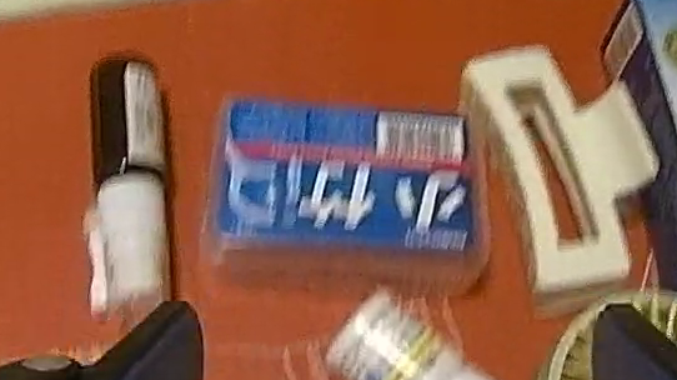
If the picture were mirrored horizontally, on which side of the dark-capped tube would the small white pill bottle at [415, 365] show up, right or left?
Left.

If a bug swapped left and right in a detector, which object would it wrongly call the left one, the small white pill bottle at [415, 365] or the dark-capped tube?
The small white pill bottle.

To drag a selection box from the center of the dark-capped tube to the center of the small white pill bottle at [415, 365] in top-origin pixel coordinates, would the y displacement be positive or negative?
Positive.

